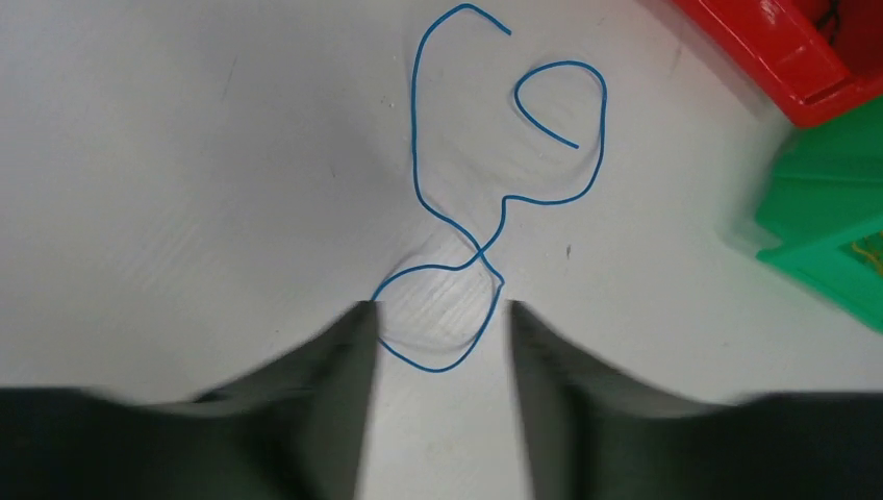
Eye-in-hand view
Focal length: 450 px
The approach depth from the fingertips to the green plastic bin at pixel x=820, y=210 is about 83 millimeters.
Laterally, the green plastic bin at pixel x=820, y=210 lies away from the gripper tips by 197 millimeters to the right.
